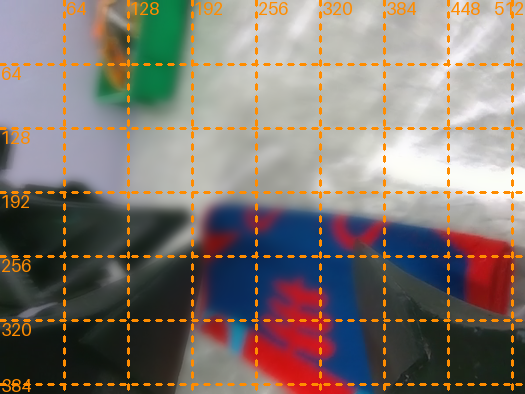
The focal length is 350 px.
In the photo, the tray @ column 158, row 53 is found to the left of the gripper.
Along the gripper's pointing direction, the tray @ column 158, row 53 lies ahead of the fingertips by thirty-nine centimetres.
